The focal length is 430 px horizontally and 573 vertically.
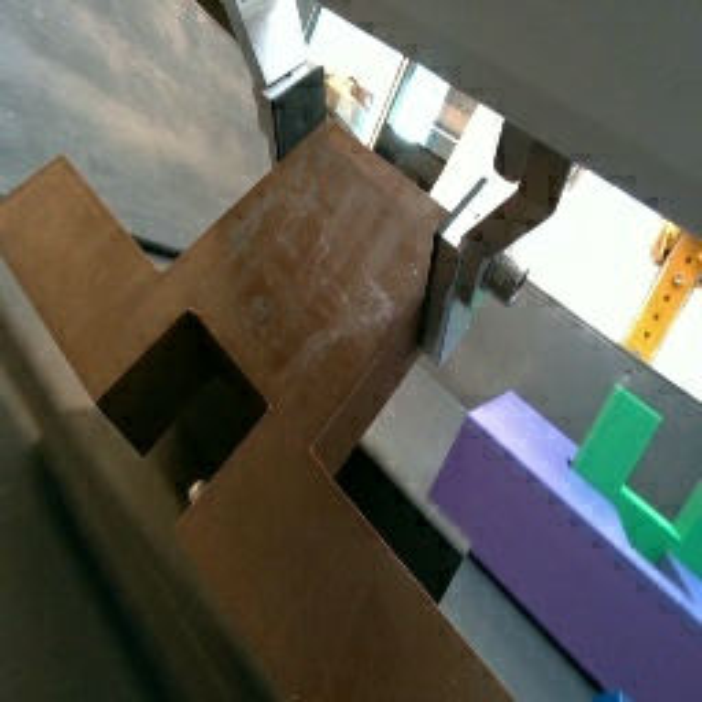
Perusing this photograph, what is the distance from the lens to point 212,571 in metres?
0.085

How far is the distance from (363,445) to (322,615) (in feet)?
0.216

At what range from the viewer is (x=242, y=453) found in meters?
0.094

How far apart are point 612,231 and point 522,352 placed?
0.686 ft

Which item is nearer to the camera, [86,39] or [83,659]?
[83,659]

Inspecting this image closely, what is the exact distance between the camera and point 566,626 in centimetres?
22.4

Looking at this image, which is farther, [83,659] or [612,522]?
[612,522]

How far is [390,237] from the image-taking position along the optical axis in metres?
0.121

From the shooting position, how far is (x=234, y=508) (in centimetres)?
9.0

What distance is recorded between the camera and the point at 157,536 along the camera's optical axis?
0.130 metres

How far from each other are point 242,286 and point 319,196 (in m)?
0.032

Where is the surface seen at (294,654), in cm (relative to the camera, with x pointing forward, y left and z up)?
(8.0, 0.9, -4.3)

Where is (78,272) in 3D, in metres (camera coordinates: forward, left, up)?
(0.113, 0.071, 0.016)

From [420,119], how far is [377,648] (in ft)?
10.271

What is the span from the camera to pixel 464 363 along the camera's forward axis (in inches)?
21.54

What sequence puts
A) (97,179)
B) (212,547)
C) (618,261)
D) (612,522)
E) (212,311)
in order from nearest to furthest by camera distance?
(212,547) → (212,311) → (612,522) → (97,179) → (618,261)

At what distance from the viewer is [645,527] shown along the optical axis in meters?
0.290

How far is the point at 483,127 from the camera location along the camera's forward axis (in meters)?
0.637

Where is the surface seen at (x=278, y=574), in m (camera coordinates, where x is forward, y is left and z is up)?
(0.084, 0.013, -0.033)

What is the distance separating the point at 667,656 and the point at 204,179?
398 mm

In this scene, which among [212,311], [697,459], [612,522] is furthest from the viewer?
[697,459]

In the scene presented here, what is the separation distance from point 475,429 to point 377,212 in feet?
0.506

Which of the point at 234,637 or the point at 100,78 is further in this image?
the point at 100,78
